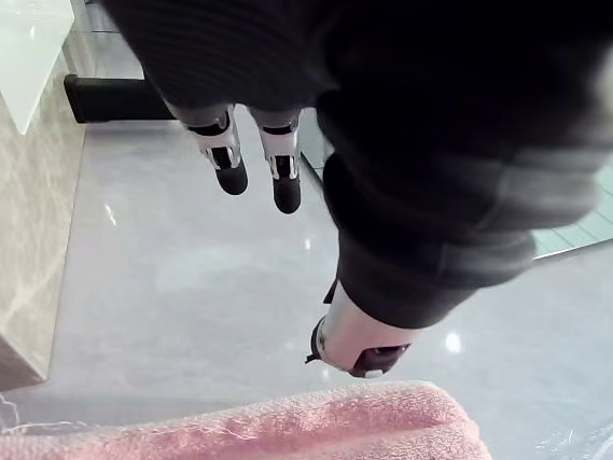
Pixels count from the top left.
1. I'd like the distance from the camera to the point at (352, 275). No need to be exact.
8 cm
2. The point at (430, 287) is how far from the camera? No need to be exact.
7 cm
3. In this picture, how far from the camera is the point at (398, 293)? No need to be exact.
7 cm
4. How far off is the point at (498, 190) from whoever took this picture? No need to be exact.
5 cm
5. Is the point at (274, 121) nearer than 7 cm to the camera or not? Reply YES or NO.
NO
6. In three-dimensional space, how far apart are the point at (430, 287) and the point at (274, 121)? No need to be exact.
10 cm
